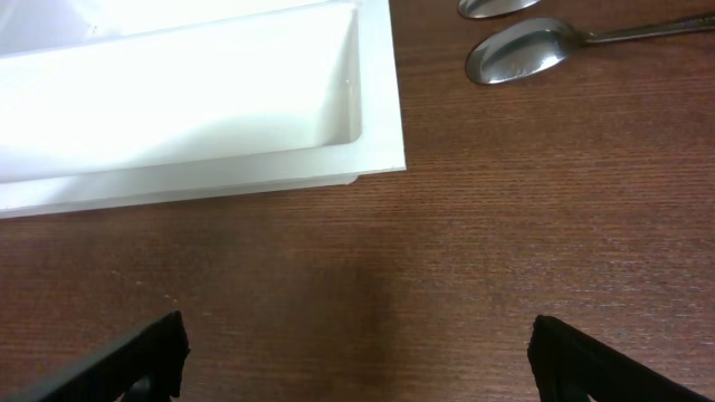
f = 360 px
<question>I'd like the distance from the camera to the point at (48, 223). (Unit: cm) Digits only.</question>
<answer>22.3</answer>
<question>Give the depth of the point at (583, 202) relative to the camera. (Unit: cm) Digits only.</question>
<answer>18.0</answer>
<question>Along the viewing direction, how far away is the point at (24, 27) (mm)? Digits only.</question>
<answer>250</answer>
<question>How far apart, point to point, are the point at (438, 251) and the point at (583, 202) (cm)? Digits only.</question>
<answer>7.7</answer>
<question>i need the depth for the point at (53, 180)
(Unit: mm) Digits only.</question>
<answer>195</answer>
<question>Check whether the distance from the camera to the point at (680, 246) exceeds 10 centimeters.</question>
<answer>yes</answer>
